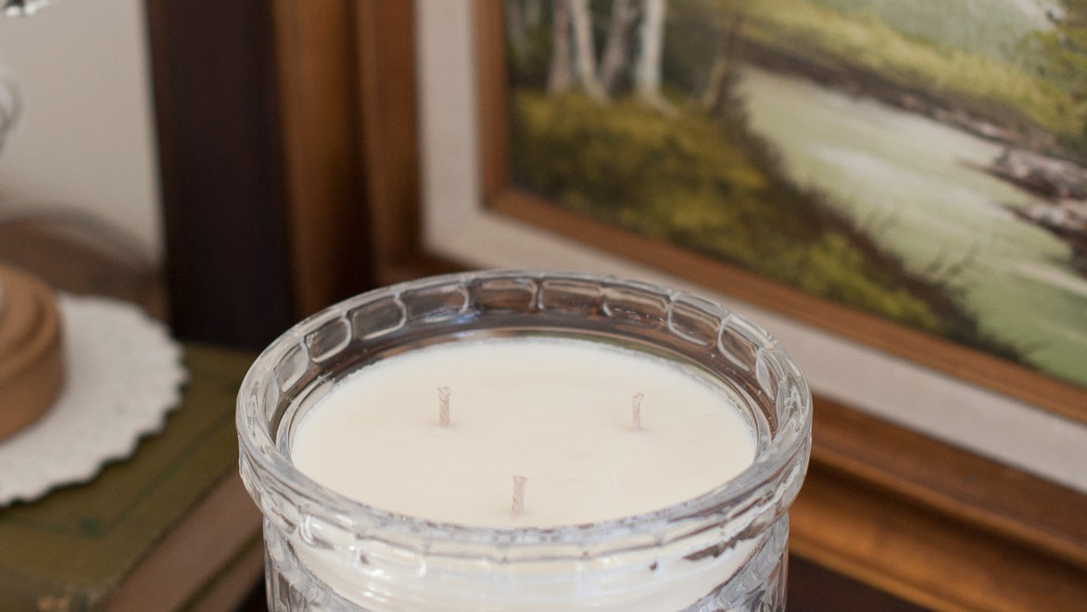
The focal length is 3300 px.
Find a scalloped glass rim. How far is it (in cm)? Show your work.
Location: (526, 313)
Endpoints: (237, 402), (808, 406)
Apparent span = √((808 - 237)² + (406 - 402)²) = 571 px
True span ≈ 10.8 cm
Depth = focal length × true span / apparent span = 3300 × 10.8 / 571 = 62.4 cm
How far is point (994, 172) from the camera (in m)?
0.68
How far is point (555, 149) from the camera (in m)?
0.78
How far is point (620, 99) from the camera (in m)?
0.76
